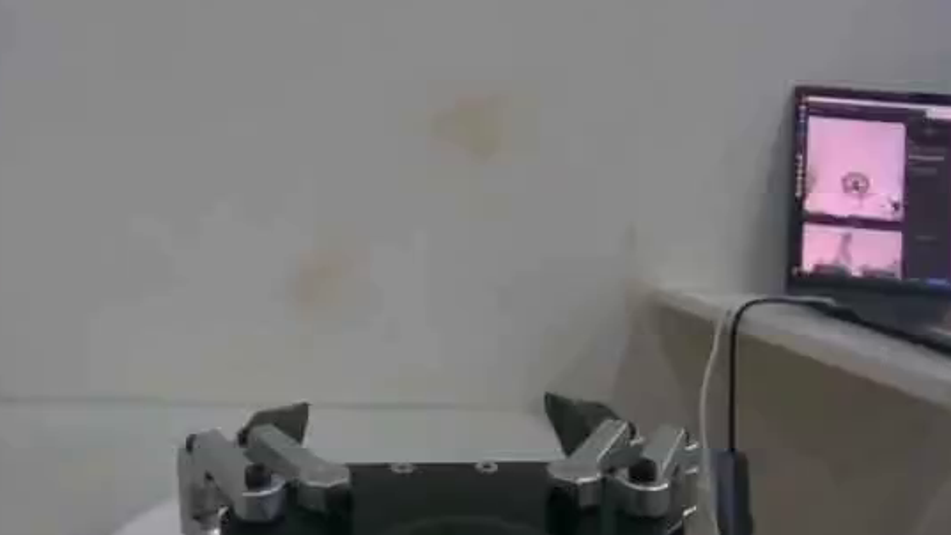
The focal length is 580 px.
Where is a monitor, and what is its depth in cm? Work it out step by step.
Location: (877, 229)
Edges: (875, 288), (884, 92)
Size in the image = sqrt((884 - 875)^2 + (288 - 92)^2) = 196 px
Real size: about 22.7 cm
Distance = focal length * real size / size in the image = 580 * 22.7 / 196 = 67.2 cm
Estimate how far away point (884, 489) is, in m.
0.73
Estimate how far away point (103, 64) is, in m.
0.55
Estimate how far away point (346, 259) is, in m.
0.61
